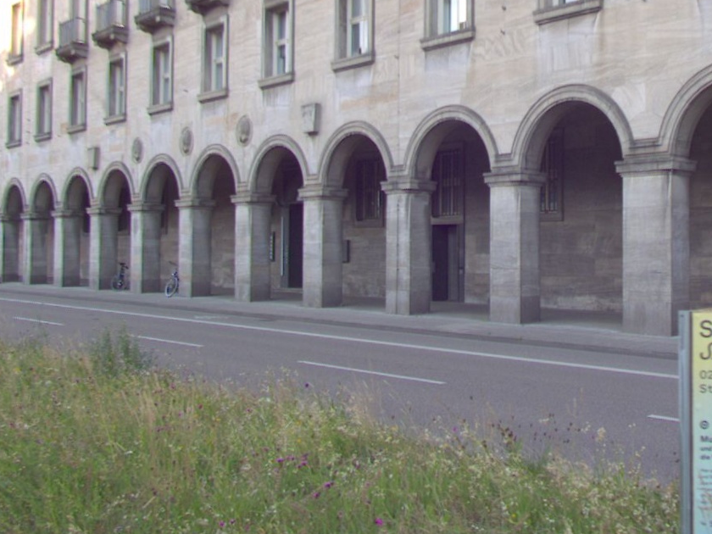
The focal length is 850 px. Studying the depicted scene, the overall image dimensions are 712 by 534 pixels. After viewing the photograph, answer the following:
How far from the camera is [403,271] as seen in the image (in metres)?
21.2

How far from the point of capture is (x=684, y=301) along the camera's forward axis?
50.8 feet

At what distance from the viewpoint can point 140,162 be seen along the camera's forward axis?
3259 cm

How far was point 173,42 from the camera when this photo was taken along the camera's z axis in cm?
3062

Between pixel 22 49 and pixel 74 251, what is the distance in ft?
34.3

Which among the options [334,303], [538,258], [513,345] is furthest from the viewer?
[334,303]

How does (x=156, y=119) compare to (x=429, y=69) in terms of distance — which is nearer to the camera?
(x=429, y=69)

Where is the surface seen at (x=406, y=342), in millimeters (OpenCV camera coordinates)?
(1022, 1437, 16609)

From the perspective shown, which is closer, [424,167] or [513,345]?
[513,345]

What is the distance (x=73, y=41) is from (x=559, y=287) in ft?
80.4

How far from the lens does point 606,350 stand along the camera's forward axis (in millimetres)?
14385

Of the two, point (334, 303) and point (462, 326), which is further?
point (334, 303)

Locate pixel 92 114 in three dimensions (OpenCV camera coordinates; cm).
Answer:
(-1028, -595, 3591)

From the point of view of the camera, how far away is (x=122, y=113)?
110ft

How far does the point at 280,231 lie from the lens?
3149 cm

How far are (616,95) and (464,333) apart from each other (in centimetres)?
564

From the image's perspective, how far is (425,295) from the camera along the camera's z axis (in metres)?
21.3

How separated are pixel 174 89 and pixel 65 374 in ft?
72.9

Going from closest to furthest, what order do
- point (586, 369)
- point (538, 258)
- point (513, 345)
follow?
point (586, 369) < point (513, 345) < point (538, 258)

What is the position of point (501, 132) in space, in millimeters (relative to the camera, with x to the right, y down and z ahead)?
(3252, -2914, 18524)

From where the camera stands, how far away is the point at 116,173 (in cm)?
3415

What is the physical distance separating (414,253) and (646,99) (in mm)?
7452

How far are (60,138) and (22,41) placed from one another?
679cm
